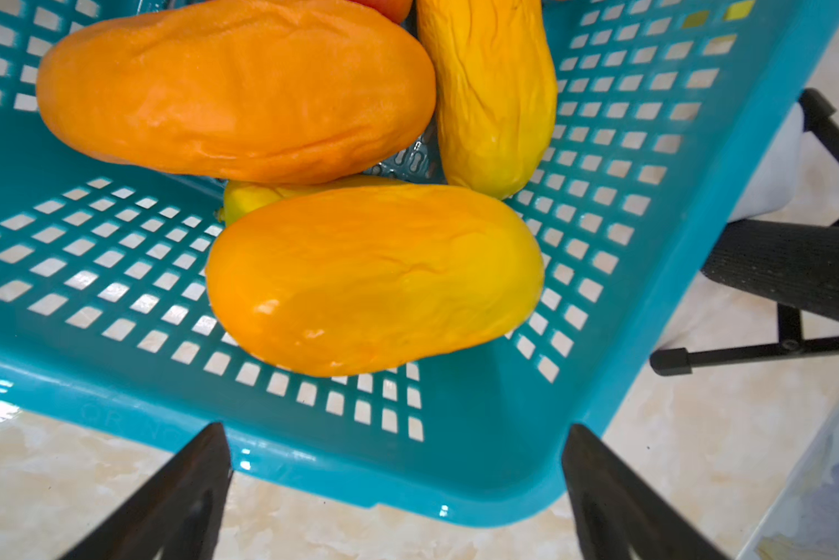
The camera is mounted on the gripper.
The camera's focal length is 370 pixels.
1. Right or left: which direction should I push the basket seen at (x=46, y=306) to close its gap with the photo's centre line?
right
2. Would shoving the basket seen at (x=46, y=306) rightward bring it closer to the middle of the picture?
yes
